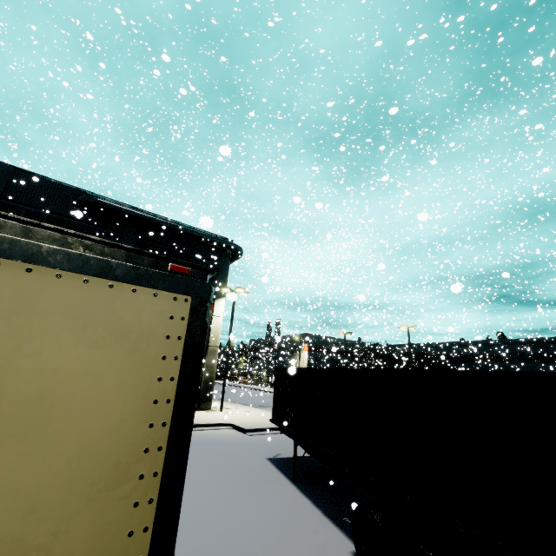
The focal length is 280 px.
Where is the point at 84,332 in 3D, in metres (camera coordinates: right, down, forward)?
(-1.01, 0.28, 1.46)

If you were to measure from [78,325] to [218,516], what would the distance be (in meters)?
7.68

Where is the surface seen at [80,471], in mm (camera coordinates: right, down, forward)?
(-942, 921, 1325)

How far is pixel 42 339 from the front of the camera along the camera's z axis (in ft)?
4.45

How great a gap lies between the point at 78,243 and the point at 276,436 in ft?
55.4

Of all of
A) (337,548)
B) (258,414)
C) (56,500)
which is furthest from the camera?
(258,414)

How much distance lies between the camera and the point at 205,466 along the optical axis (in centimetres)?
1009

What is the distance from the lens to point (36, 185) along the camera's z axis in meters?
19.0

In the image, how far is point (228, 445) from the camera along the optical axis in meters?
13.2

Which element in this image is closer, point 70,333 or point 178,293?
point 70,333

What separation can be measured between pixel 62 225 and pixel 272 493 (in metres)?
21.2

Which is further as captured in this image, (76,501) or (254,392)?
(254,392)

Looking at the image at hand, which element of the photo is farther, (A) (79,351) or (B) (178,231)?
(B) (178,231)

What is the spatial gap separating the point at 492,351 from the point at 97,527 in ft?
199

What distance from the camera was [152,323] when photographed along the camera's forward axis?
1655 mm

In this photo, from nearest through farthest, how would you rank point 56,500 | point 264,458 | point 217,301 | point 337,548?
1. point 56,500
2. point 337,548
3. point 264,458
4. point 217,301

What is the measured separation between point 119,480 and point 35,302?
0.98 meters

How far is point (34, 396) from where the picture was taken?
1294 millimetres

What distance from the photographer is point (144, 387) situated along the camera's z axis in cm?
156

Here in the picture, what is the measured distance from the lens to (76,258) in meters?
1.50

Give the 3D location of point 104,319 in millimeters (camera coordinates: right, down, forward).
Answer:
(-949, 226, 1522)

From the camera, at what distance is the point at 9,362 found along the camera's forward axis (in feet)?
4.17

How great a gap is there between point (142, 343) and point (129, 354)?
9 centimetres
